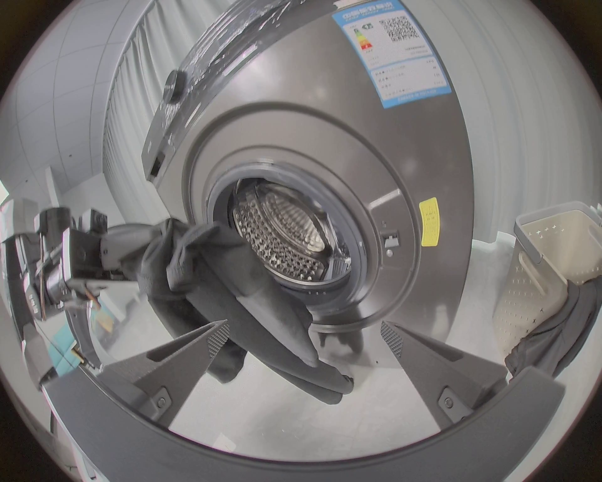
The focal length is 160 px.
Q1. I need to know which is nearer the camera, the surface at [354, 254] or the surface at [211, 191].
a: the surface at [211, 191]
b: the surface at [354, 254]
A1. b

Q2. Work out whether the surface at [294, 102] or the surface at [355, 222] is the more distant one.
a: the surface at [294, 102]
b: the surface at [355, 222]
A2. b

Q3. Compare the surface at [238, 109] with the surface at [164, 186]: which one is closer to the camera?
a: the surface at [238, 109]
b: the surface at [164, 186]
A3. a

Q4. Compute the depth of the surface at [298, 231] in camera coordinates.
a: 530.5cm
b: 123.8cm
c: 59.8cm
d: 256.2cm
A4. c

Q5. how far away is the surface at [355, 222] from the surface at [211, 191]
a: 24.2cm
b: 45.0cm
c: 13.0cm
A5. a

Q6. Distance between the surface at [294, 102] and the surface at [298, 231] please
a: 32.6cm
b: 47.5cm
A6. b

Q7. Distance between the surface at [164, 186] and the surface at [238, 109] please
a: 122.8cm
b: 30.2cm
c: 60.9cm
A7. b

